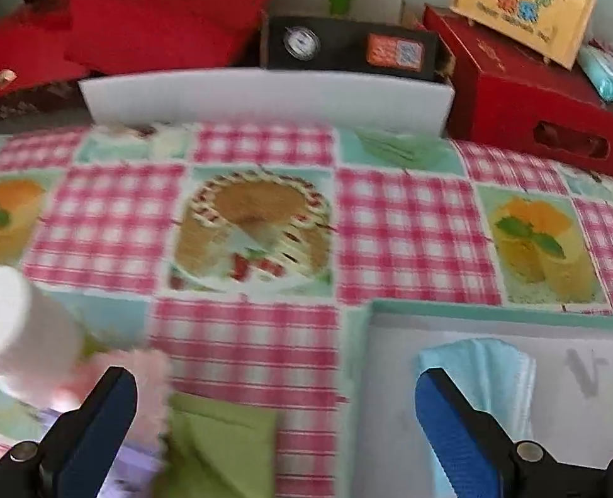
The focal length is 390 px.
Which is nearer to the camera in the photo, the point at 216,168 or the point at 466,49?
the point at 216,168

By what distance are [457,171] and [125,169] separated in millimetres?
291

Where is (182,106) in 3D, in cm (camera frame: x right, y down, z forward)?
(-12.8, -15.2, 37.3)

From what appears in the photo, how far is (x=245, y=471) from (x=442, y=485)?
4.31 inches

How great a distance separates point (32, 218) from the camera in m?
0.272

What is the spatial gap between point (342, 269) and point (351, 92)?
0.198m

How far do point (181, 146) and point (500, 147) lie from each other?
1.187 feet

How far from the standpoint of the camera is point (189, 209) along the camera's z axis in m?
0.284

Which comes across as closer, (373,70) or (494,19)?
(373,70)

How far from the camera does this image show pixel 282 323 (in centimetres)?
23.8

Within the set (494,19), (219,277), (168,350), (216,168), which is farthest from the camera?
(494,19)

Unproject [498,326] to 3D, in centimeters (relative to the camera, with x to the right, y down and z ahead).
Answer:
(12.6, 4.8, 22.7)

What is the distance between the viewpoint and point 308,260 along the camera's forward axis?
0.264m

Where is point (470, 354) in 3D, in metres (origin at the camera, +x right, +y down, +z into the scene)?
(0.096, 0.059, 0.204)

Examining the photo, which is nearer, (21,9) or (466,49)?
(466,49)

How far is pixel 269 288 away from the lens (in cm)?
25.1

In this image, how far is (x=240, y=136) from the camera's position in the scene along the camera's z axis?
0.331 meters

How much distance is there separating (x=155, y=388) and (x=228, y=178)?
183mm

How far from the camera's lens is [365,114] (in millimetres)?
375

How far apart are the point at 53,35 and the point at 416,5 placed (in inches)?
21.73

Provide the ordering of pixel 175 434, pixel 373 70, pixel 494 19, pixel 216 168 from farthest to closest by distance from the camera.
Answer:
pixel 494 19
pixel 373 70
pixel 216 168
pixel 175 434

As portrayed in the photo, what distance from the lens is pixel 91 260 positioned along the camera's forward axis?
25.4 cm

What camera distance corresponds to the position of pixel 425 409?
0.104 meters
